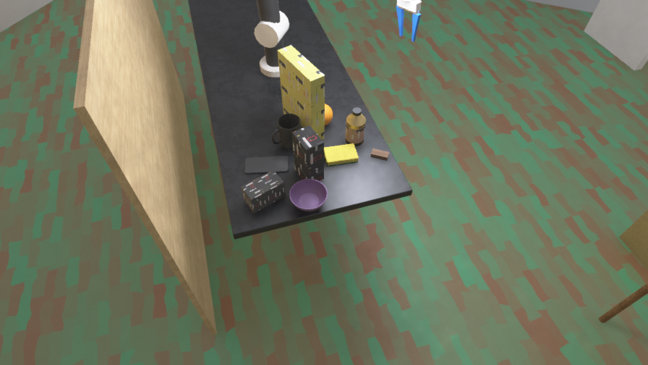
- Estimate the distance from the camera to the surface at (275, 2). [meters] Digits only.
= 1.53
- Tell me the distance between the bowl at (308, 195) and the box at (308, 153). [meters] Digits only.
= 0.16
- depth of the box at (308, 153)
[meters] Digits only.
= 1.26
